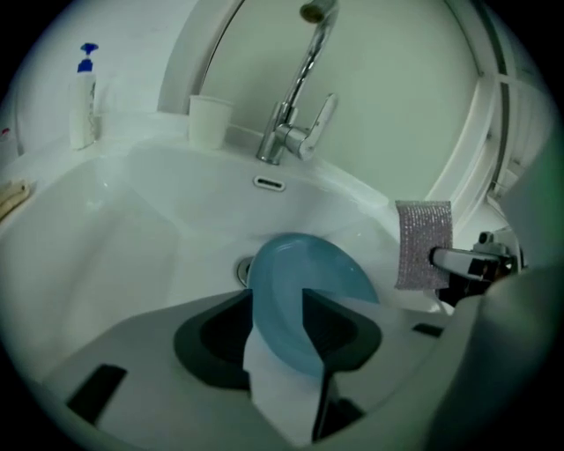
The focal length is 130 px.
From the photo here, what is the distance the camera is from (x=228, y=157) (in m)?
0.180

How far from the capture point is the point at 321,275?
243 mm

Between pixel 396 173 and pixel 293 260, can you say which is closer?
pixel 293 260

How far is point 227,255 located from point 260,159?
182 mm

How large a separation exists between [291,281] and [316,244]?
102mm

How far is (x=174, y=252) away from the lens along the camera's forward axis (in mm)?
174

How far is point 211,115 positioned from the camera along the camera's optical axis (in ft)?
0.462

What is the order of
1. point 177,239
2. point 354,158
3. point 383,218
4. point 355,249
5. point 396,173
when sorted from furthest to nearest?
point 396,173 > point 354,158 > point 383,218 > point 355,249 > point 177,239

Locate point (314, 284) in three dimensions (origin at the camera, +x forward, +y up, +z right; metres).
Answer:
(0.227, -0.109, 0.061)

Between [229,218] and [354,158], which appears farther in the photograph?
[354,158]

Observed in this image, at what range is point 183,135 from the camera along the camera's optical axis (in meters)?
0.185

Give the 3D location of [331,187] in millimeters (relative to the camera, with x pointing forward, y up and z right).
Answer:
(288, 89, 118)

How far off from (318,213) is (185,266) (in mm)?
264

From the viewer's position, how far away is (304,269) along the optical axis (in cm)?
23.9

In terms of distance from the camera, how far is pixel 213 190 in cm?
19.4

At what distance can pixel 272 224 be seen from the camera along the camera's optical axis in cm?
25.8

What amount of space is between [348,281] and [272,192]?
23.1 cm

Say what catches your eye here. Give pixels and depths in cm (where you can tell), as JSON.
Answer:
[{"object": "blue-capped bottle", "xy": [85, 88]}, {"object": "white cup", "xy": [211, 121], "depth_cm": 14.8}]
